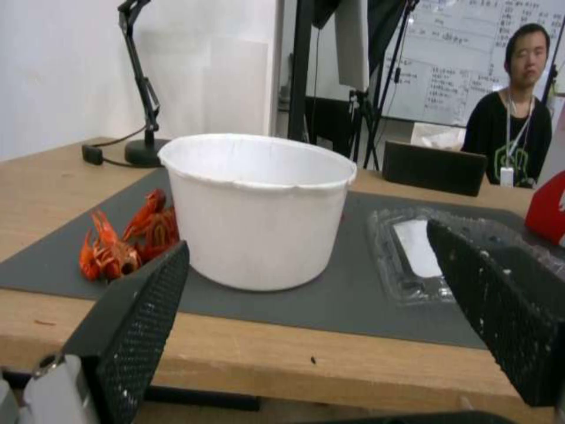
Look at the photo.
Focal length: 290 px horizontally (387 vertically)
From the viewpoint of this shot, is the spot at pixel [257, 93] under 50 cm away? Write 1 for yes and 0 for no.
0
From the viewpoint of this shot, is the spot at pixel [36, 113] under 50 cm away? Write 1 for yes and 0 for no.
0
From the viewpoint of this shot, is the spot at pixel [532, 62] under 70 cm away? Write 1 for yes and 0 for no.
0
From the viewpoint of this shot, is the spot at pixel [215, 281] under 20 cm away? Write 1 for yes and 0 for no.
0
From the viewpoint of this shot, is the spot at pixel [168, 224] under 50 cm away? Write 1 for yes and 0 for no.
1
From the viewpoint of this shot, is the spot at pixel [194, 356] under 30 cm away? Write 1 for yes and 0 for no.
1
